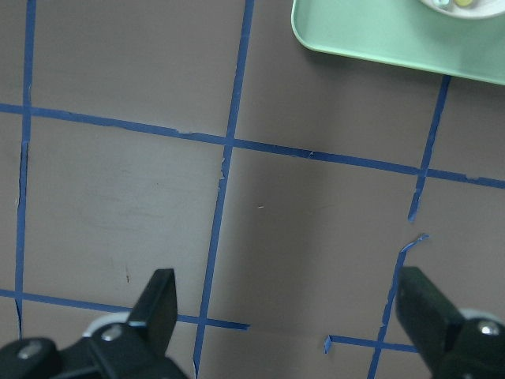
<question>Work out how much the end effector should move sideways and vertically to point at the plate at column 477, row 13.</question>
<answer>Right by 21.7 cm and up by 17.3 cm</answer>
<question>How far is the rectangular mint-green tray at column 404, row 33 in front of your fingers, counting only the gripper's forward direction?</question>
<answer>About 29.5 cm</answer>
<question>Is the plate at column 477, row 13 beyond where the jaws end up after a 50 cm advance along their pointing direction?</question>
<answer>No</answer>
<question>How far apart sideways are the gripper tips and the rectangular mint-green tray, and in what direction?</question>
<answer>Right by 14.5 cm</answer>
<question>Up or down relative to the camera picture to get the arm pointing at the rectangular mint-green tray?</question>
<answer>Up</answer>
